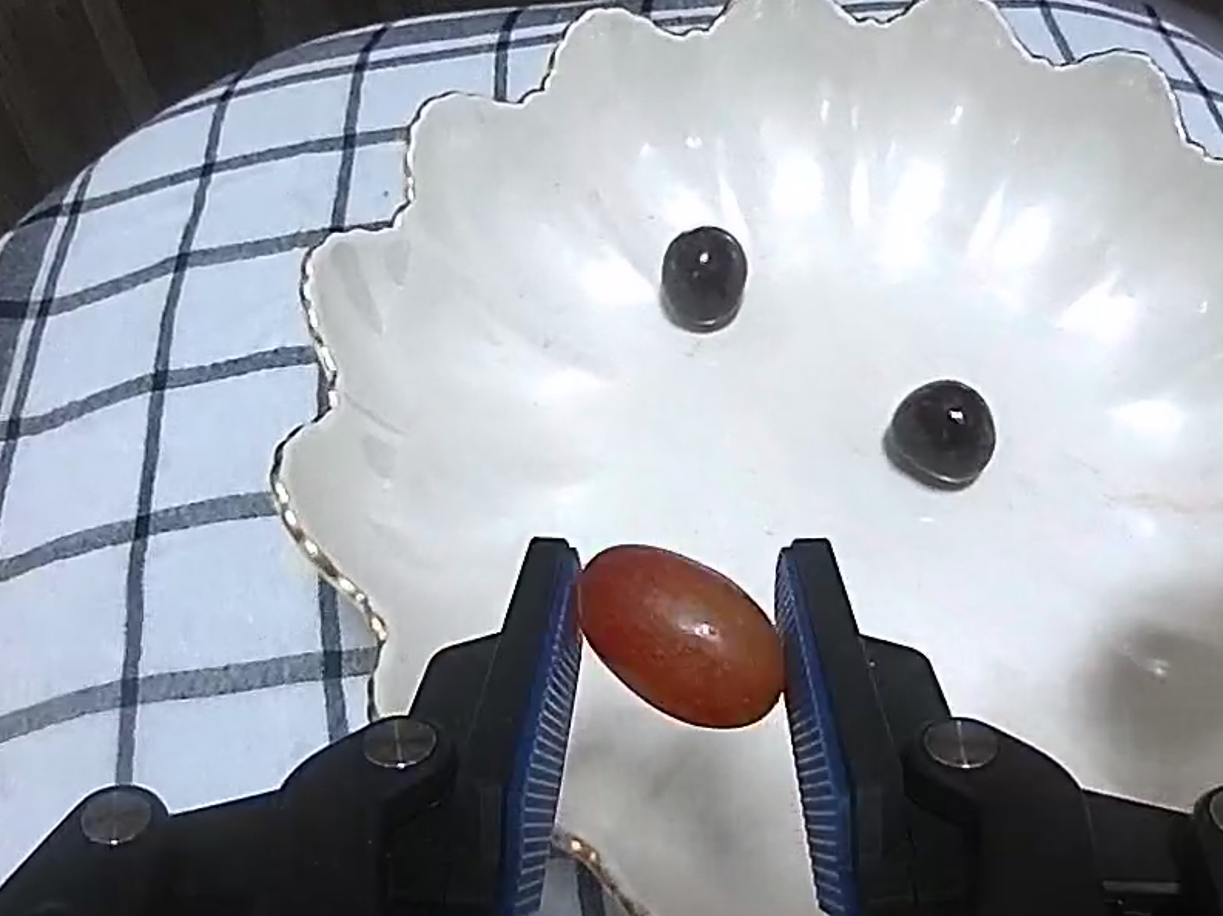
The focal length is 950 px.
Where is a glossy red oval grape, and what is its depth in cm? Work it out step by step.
Location: (667, 623)
Edges: (636, 693), (723, 576)
Size in pixels = sqrt((723 - 636)^2 + (693 - 576)^2) = 146 px
Physical size ≈ 1.8 cm
Distance = focal length * physical size / size in pixels = 950 * 1.8 / 146 = 11.7 cm
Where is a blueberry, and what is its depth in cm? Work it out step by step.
Location: (939, 435)
Edges: (919, 481), (967, 385)
Size in pixels = sqrt((967 - 919)^2 + (481 - 385)^2) = 107 px
Physical size ≈ 2.9 cm
Distance = focal length * physical size / size in pixels = 950 * 2.9 / 107 = 25.7 cm
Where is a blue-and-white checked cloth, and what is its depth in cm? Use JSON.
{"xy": [110, 609], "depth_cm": 22.8}
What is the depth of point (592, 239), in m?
0.29
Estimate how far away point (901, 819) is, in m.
0.07
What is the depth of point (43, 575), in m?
0.23
